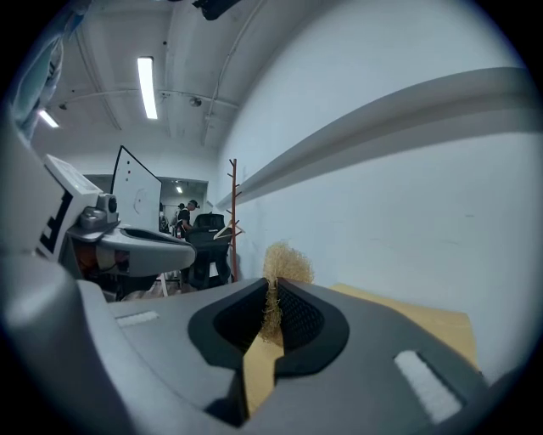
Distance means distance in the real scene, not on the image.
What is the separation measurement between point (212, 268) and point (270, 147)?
1245 mm

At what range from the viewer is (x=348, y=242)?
54.8cm

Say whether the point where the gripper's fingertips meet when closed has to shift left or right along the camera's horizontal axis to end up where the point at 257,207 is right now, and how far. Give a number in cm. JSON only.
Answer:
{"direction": "left", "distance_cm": 16.1}

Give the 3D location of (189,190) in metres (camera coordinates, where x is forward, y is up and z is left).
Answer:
(4.055, 0.855, 2.980)

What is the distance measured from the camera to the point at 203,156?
9.722 feet

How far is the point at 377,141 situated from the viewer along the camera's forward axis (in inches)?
16.41

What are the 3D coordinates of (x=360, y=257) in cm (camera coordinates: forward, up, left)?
(49.3, -19.2, -38.7)

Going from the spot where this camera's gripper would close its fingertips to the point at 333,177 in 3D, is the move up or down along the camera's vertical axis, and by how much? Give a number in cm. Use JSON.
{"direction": "up", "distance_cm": 25.0}

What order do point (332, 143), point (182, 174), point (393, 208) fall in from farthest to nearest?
point (182, 174), point (332, 143), point (393, 208)

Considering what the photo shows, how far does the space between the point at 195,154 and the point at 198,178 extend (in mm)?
702

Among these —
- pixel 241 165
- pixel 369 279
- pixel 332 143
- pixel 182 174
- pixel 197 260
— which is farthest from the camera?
pixel 182 174

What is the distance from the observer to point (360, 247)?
499mm

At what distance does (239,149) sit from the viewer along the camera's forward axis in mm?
1486

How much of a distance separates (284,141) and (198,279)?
1.41 metres

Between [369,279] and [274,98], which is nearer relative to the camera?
[369,279]

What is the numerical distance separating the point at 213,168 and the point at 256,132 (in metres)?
2.49

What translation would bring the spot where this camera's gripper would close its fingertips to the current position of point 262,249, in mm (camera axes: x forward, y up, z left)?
(1123, -286, 99)

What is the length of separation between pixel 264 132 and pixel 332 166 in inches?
26.03

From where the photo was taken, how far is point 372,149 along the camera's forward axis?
44.5 cm

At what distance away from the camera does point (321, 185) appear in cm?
69.1

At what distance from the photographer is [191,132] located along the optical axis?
8.468ft

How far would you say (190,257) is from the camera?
12.7cm

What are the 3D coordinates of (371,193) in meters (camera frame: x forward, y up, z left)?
(0.465, 0.091, -0.415)

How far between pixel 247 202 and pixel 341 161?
121.4 cm

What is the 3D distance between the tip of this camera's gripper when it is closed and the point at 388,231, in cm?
54.7

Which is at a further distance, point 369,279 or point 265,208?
point 265,208

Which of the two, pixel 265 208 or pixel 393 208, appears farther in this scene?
pixel 265 208
